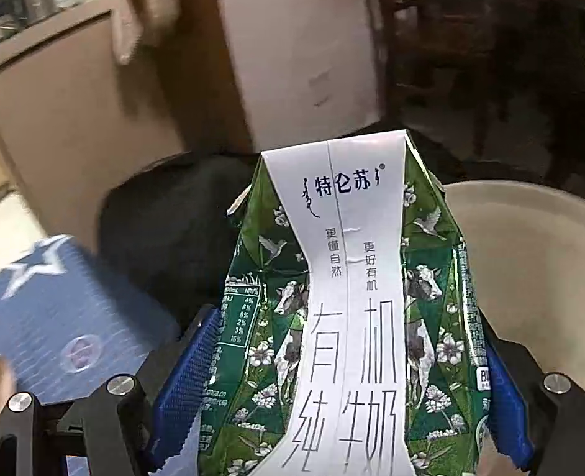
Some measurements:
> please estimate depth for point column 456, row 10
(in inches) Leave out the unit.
49.0
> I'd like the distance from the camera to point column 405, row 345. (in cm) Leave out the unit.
9.0
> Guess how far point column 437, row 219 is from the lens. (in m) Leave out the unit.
0.101
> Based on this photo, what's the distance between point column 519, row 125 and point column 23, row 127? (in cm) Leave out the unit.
168.5
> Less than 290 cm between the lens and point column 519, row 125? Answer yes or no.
Yes
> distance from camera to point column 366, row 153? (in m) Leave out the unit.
0.104
